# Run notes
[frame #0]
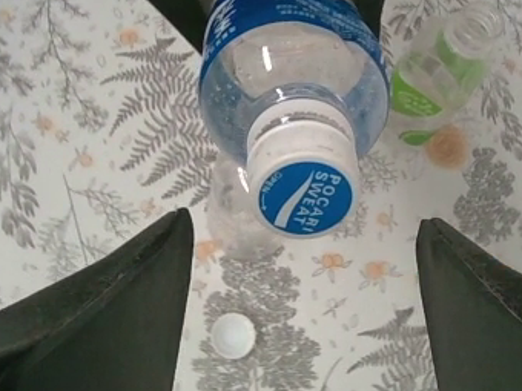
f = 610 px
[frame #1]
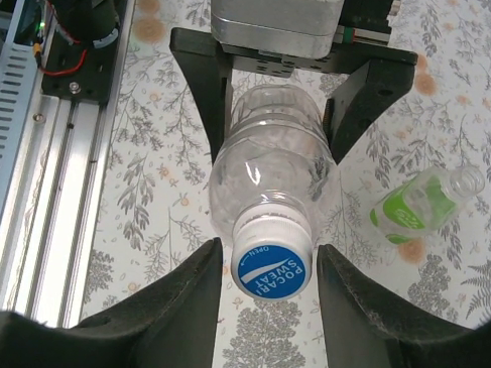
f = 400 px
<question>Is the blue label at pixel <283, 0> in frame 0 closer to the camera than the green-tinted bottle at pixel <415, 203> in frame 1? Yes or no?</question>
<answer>Yes</answer>
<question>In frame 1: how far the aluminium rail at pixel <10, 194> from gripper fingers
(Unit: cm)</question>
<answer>About 37.3 cm</answer>
